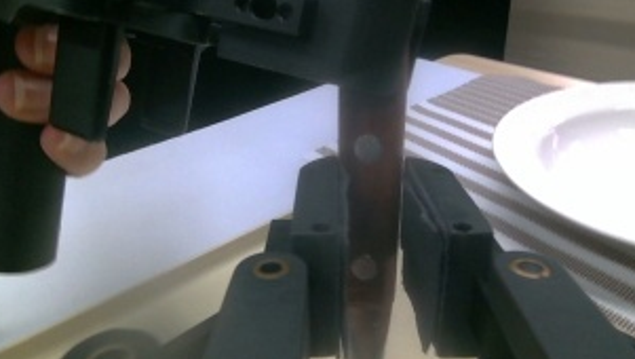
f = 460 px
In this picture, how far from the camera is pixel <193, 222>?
Roughly 33.5 centimeters.
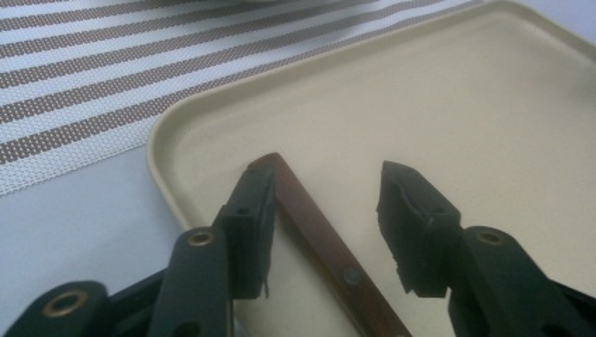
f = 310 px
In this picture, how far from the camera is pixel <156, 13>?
Roughly 20.0 centimeters.
